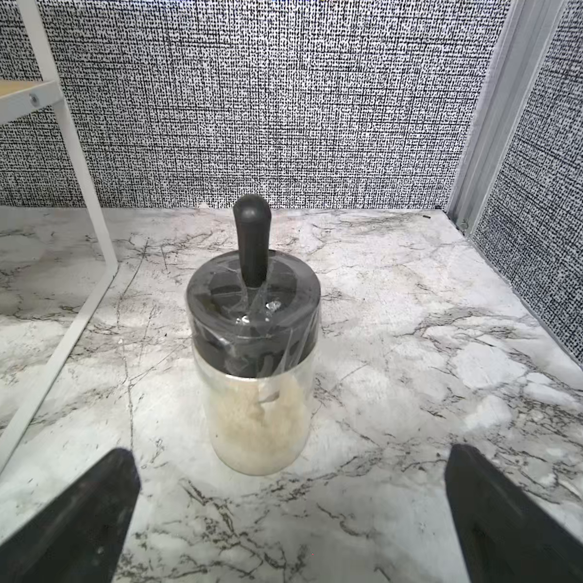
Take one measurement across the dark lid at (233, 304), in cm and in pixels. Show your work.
Actual span ~ 5.9 cm
Edges: (193, 332), (300, 260)
Apparent span = sqrt((300 - 193)**2 + (332 - 260)**2) = 129 px
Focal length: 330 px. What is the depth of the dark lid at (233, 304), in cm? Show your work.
Depth = focal length * actual span / apparent span = 330 * 5.9 / 129 = 15.1 cm
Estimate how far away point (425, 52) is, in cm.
40.3
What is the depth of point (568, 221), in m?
0.352
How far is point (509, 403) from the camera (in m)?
0.235
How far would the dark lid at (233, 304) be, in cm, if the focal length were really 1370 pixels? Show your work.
Depth = focal length * actual span / apparent span = 1370 * 5.9 / 129 = 62.7 cm
